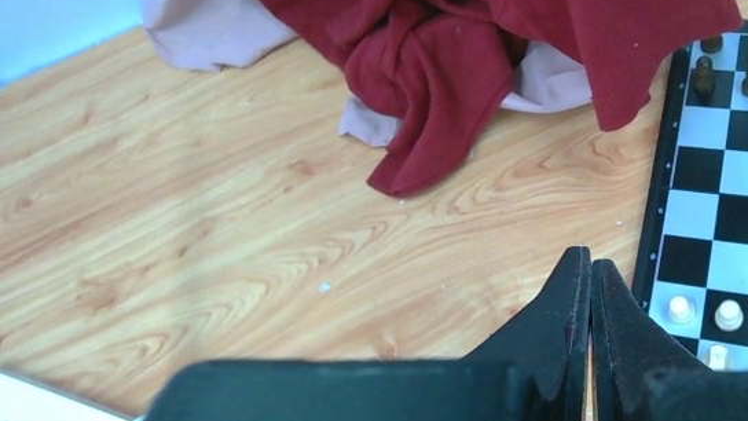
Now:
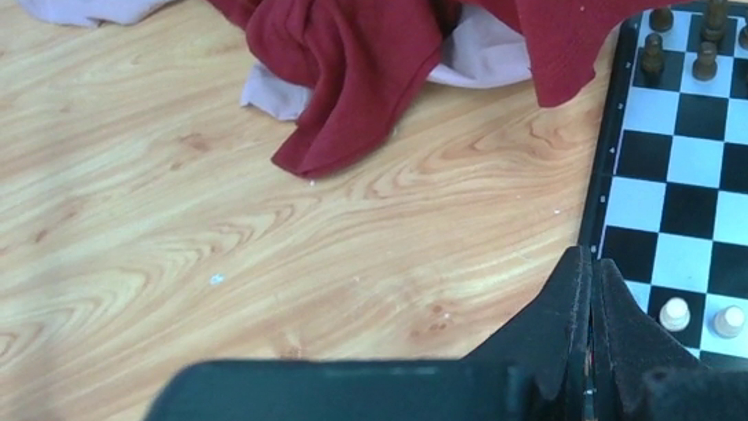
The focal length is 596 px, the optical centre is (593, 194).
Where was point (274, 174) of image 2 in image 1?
[369, 194]
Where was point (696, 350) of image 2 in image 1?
out of view
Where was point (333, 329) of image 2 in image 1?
[424, 330]
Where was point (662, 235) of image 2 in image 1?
[715, 243]
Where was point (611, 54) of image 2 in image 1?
[665, 76]
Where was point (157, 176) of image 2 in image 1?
[272, 199]
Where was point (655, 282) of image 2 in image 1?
[710, 286]
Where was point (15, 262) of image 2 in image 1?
[165, 273]
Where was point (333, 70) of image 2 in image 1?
[419, 102]
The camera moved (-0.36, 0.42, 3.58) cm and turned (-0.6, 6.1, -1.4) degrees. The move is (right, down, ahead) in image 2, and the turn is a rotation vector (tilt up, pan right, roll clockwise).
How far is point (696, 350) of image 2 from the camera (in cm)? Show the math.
In image 1: out of view, so can't triangulate
Depth: about 32.4 cm
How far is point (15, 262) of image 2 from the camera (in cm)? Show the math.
In image 1: (165, 273)
Lens distortion: too large to triangulate
Depth: about 38.8 cm
